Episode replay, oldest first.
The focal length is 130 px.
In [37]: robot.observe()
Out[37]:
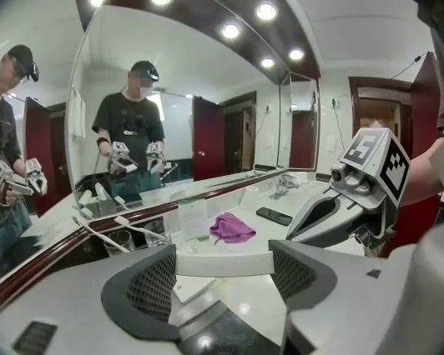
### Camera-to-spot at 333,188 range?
approx. 0.16m

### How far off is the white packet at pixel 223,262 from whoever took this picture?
approx. 0.08m

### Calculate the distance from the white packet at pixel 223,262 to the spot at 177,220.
approx. 0.39m

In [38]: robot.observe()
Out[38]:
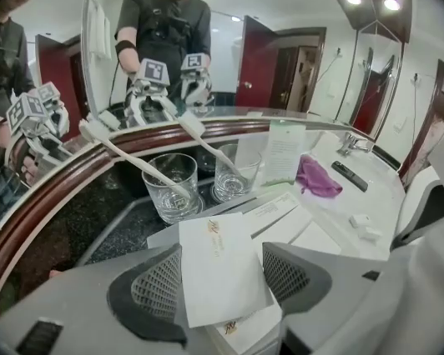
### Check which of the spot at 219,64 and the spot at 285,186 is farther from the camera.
the spot at 219,64

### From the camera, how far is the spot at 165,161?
approx. 0.18m

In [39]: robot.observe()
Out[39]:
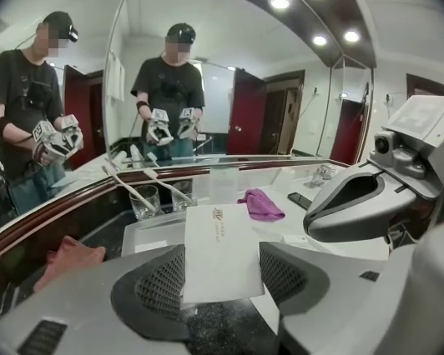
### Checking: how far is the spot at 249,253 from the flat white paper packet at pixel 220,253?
approx. 0.03m

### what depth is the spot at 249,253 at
approx. 0.11m

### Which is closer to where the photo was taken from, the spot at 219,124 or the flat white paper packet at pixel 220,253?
the flat white paper packet at pixel 220,253

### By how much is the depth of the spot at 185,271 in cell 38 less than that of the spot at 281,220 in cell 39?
0.30m

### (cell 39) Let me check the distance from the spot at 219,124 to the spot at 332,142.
approx. 1.90m

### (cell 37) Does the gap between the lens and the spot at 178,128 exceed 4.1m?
no

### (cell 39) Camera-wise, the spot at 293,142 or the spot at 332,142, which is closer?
the spot at 332,142

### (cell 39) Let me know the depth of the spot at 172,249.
approx. 0.09m

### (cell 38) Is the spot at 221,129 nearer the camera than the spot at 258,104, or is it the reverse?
the spot at 221,129

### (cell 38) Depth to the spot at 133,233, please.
approx. 0.17m

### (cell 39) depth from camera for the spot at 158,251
approx. 0.08m

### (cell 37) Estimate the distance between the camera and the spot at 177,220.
approx. 0.42m

